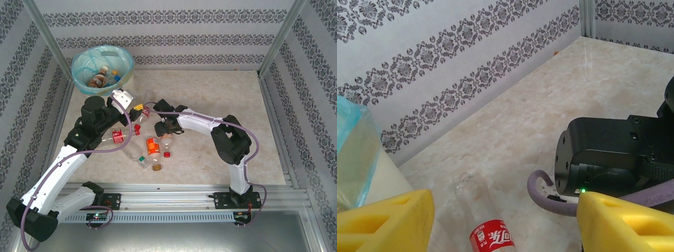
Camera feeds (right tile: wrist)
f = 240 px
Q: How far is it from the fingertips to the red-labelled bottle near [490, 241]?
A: around 11.6in
